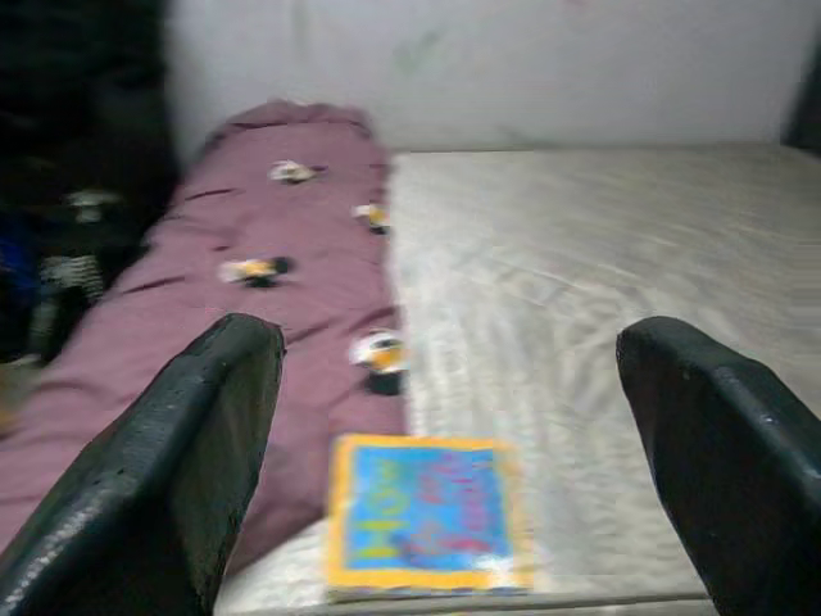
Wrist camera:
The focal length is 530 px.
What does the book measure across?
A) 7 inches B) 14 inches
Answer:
A
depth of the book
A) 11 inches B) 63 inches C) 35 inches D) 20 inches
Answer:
D
